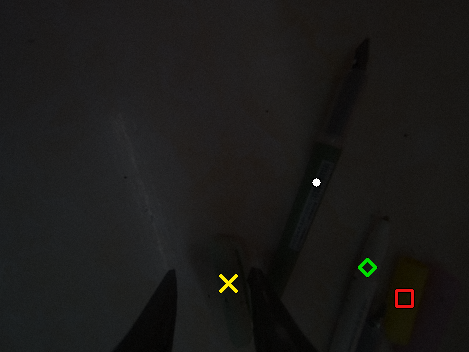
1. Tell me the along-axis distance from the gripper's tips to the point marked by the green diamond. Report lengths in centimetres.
0.5
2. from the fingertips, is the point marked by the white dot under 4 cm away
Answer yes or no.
No.
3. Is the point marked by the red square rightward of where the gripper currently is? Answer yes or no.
Yes.
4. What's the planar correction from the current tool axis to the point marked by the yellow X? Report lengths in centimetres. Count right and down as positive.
0.9, 0.8
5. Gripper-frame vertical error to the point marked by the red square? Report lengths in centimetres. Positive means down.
1.4
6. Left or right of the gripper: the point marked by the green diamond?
right
